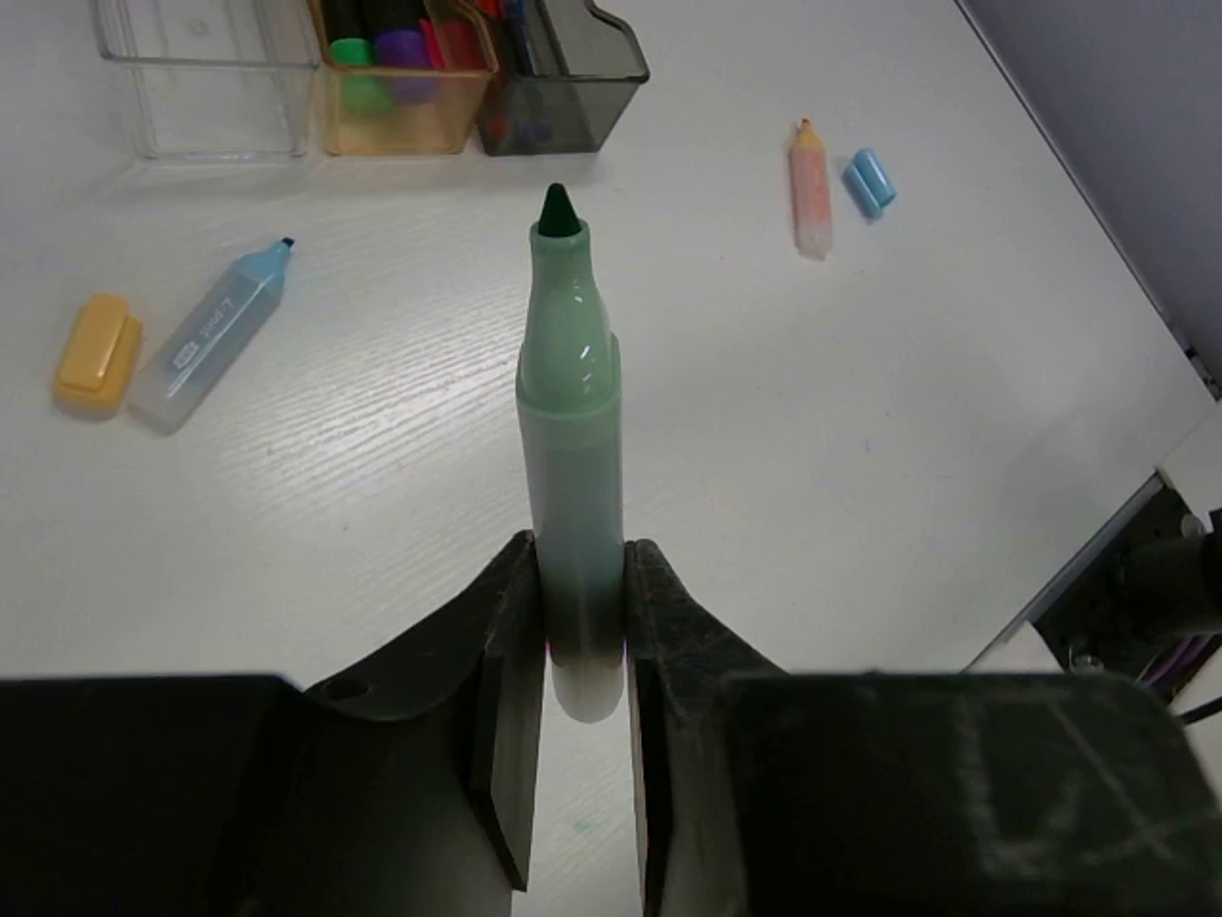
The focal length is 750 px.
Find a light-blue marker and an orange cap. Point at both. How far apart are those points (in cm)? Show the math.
Light-blue marker: pixel (210, 335), depth ≈ 31.5 cm
Orange cap: pixel (96, 354), depth ≈ 29.3 cm
Difference across the image ≈ 3.6 cm
Depth difference = 31.5 − 29.3 = 2.2 cm
Total distance = √(difference across the image² + depth difference²) = √(3.6² + 2.2²) = 4.2 cm
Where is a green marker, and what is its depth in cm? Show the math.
Location: (571, 402)
Edge pixels: (524, 454), (622, 453)
Size in pixels = √((622 − 524)² + (454 − 453)²) = 98 px
True size ≈ 1.3 cm
Distance = focal length × true size ÷ size in pixels = 750 × 1.3 ÷ 98 = 9.9 cm
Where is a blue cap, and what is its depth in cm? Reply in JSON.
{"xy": [871, 180], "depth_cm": 51.1}
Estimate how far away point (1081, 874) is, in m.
0.029
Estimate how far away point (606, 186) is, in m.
0.437
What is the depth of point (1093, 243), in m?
0.620
